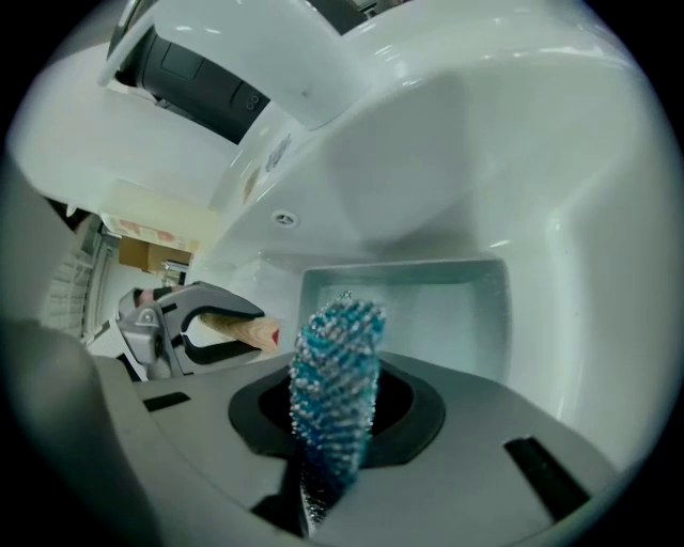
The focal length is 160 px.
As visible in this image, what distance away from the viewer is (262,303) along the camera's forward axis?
0.692 ft

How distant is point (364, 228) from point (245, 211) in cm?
12.0

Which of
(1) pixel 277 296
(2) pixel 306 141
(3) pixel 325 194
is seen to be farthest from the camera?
(1) pixel 277 296

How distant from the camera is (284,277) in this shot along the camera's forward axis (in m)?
0.221

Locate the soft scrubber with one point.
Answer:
[337,369]

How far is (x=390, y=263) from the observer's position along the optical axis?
0.141 meters

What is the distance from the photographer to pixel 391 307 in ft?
0.527

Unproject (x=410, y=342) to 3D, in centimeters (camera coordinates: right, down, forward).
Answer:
(6.7, 7.0, 14.4)

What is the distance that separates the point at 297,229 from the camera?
0.158 m

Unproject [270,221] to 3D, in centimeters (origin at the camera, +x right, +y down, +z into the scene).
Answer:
(-7.1, -4.9, 15.0)

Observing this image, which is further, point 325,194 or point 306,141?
point 325,194

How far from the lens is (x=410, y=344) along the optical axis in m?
0.143

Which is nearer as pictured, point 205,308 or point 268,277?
point 205,308

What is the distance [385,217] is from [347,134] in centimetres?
7.3

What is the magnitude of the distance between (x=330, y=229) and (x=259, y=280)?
14.0 centimetres

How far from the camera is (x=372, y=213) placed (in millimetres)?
130

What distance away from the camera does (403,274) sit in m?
0.148

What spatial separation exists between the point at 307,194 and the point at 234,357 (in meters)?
0.182
